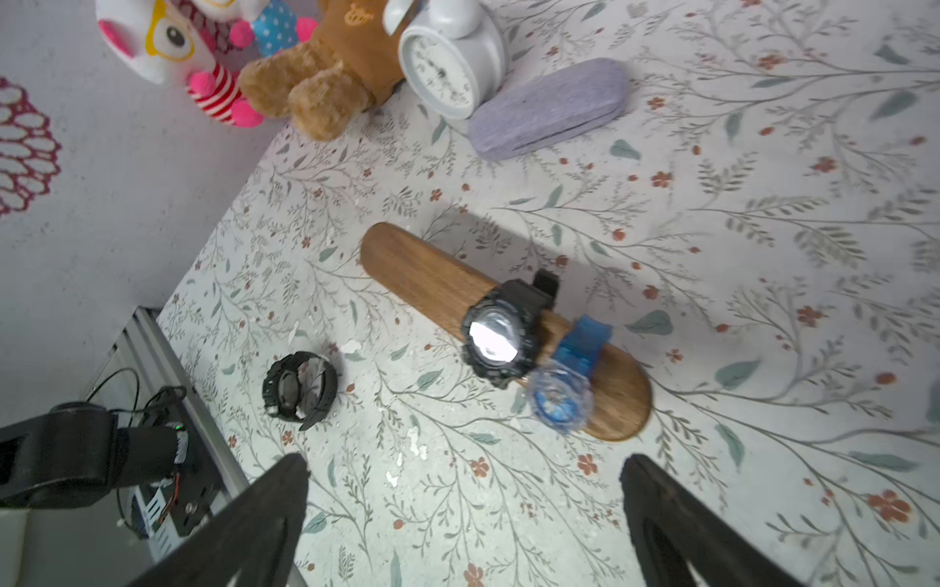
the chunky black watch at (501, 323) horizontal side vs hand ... Right
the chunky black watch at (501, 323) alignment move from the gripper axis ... Right: 21 millimeters, down: 25 millimeters
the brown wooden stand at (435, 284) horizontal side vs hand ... Left
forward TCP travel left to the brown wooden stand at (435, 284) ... 170 millimeters
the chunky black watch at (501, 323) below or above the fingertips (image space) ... Above
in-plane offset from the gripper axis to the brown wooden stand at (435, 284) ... Left: 26 millimeters, down: 26 millimeters
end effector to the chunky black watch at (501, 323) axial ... 117 millimeters
